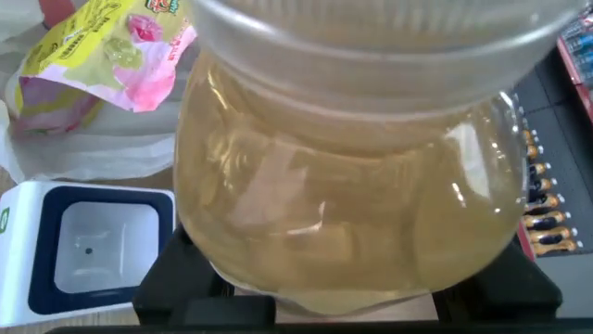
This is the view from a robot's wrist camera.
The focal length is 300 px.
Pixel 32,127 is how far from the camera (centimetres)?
That's 23 cm.
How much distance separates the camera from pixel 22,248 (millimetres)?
It's about 192 mm away.
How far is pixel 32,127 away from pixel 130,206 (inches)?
roughly 4 in
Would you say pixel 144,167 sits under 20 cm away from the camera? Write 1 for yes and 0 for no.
0
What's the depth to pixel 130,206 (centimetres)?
25 cm from the camera.
